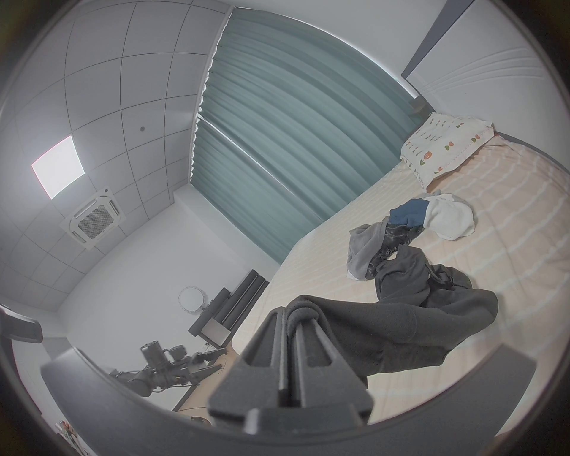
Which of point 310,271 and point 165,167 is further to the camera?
point 165,167

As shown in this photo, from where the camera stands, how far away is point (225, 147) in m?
2.093

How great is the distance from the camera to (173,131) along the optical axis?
1.792m

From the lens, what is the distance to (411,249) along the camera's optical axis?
1.296ft

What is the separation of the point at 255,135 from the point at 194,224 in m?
2.367

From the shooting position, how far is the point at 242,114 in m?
1.642

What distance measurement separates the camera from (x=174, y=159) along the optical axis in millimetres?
2253

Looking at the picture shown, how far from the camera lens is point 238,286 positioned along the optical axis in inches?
108.42

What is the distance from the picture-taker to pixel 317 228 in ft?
5.698

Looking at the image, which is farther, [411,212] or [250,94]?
[250,94]

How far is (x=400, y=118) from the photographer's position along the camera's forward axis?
3.234 ft

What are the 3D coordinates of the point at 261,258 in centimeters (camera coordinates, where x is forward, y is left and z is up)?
(320.6, 47.7, -63.6)

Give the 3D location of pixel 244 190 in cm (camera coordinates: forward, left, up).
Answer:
(245.3, 65.5, 62.0)

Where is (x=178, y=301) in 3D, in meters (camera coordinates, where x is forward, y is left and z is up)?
(2.384, 1.999, -1.392)

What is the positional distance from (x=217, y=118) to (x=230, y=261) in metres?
2.686

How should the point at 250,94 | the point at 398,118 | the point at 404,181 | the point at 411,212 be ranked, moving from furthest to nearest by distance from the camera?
the point at 250,94, the point at 398,118, the point at 404,181, the point at 411,212

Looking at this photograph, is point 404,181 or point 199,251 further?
point 199,251

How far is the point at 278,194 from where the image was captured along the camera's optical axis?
2.188m

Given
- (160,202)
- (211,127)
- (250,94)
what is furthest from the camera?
(160,202)

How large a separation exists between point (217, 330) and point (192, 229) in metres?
2.122

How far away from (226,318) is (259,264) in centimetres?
123.7

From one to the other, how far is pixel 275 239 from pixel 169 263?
2.215m

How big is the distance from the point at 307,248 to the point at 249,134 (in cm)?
159.4
